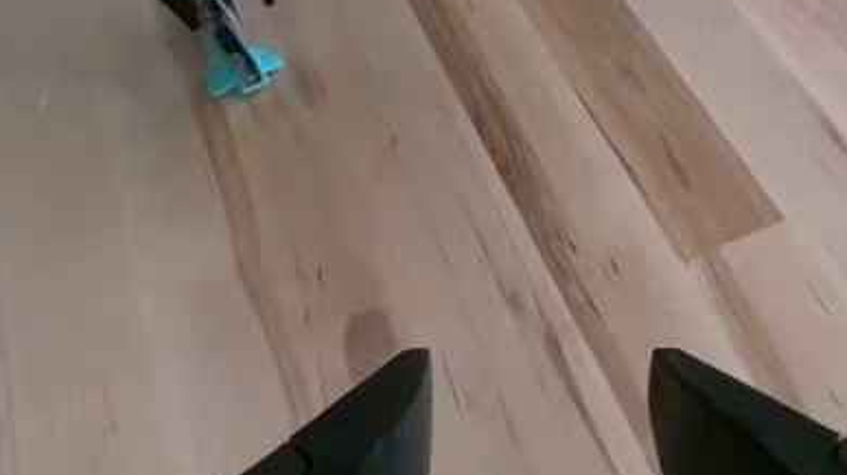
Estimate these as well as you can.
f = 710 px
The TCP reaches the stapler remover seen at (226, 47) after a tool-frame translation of 116 millimeters to the left, 34 millimeters up and 198 millimeters forward.
